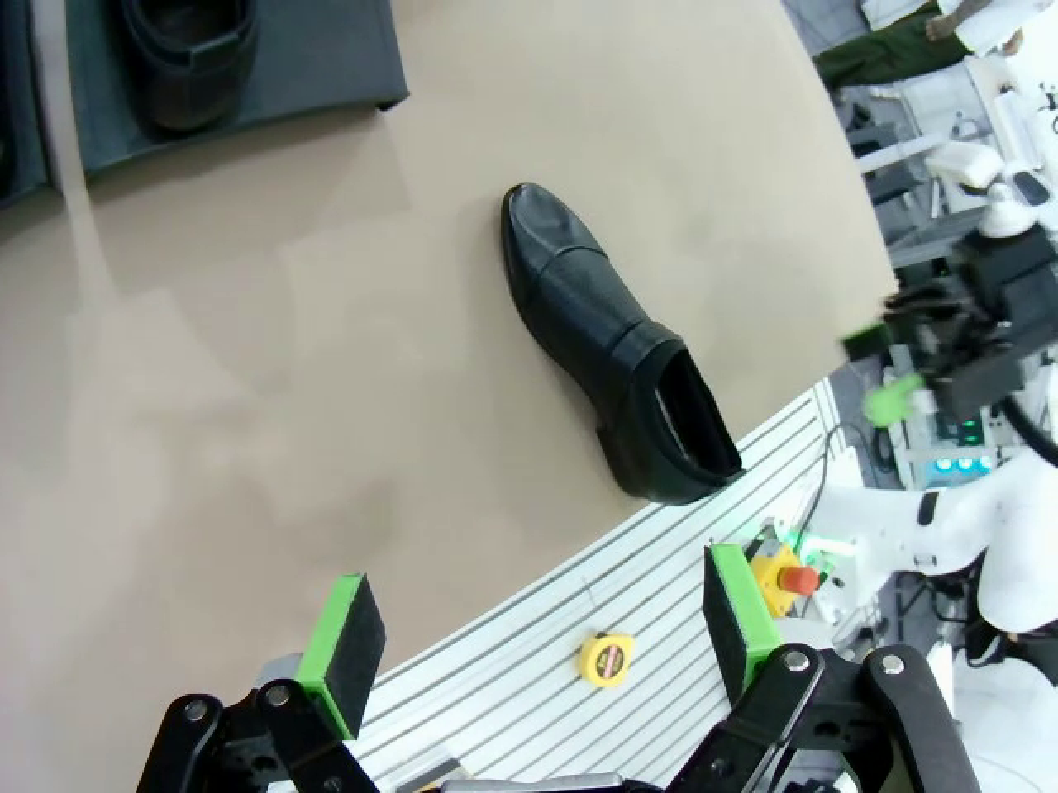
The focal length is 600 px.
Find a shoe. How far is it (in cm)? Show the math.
Location: (670, 450)
Edges: (518, 185), (700, 497)
Size in the image = √((700 − 518)² + (497 − 185)²) = 361 px
True size ≈ 26.9 cm
Depth = focal length × true size / size in the image = 600 × 26.9 / 361 = 44.7 cm
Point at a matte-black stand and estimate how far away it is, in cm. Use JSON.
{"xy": [328, 53], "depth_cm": 31.6}
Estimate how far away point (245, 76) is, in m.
0.259
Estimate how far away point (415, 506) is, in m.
0.404
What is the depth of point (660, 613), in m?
0.680
